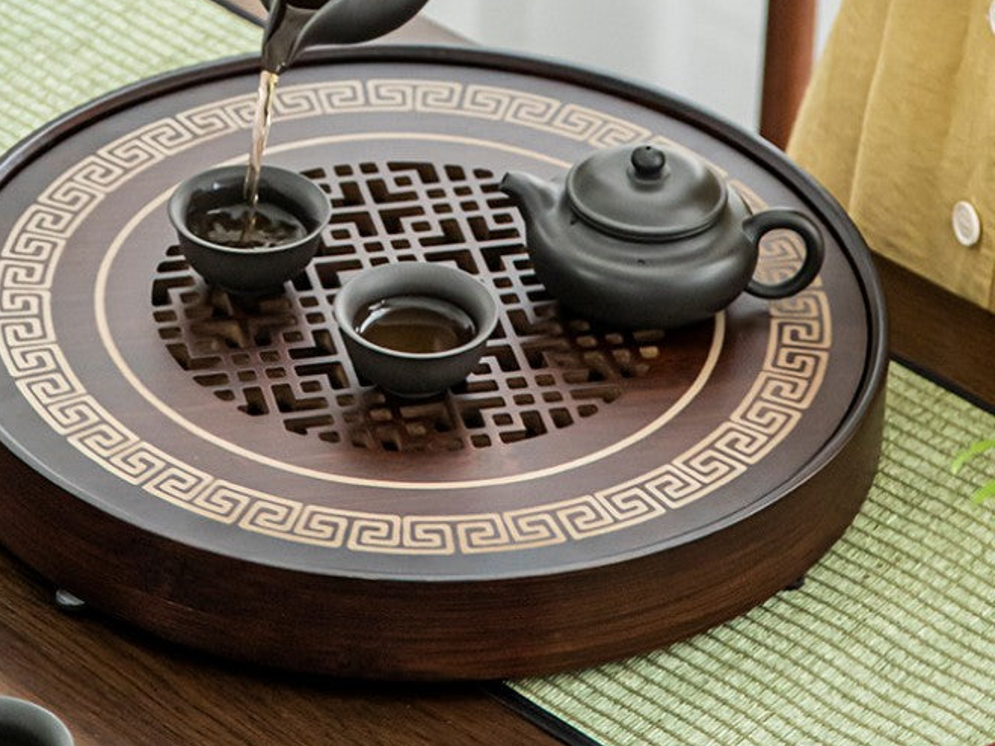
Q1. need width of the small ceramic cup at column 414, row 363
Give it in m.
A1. 0.06 metres

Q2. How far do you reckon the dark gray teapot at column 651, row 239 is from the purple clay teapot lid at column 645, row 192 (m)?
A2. 0.02 metres

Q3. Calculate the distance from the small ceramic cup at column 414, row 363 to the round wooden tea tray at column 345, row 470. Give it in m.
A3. 0.05 metres

